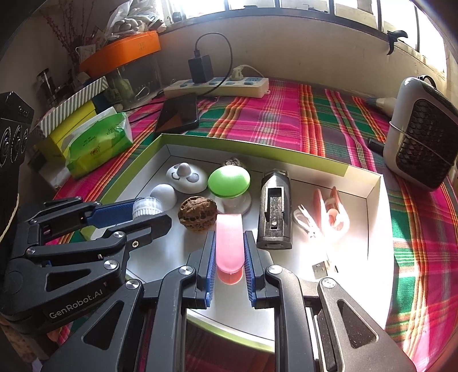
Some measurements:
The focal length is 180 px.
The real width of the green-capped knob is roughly 1.3in.
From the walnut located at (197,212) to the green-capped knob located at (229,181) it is 1.3in.
